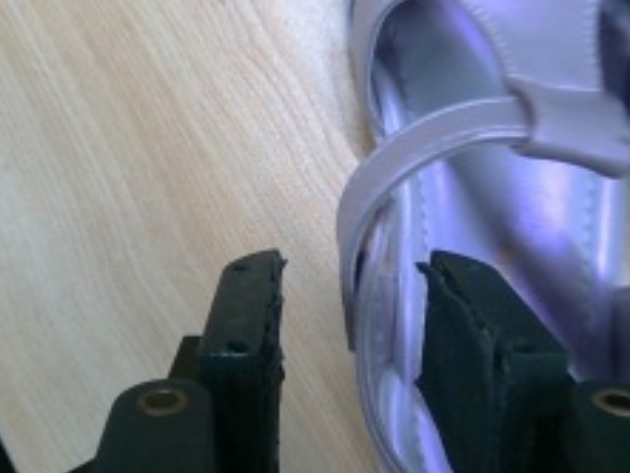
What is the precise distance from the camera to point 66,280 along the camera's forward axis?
0.17 metres

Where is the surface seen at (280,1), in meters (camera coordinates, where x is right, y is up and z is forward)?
(-0.010, 0.067, 0.180)

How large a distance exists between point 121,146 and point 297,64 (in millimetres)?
56

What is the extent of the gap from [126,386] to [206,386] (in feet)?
0.34

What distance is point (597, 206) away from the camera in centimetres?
14.5

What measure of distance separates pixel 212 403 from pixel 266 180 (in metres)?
0.10

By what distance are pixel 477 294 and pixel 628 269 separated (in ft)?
0.27

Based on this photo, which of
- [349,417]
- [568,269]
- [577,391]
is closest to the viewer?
[577,391]

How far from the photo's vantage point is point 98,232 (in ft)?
0.57

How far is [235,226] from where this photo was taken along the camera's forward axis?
0.558ft

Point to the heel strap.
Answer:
[431,138]

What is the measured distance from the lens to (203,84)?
0.18 metres

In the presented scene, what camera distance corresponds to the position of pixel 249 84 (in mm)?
176

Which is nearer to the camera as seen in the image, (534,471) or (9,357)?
(534,471)

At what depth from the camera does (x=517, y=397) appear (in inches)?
2.85

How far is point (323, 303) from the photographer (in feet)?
0.54

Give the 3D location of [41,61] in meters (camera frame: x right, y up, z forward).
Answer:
(-0.082, 0.052, 0.185)

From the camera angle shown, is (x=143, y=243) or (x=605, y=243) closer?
(x=605, y=243)
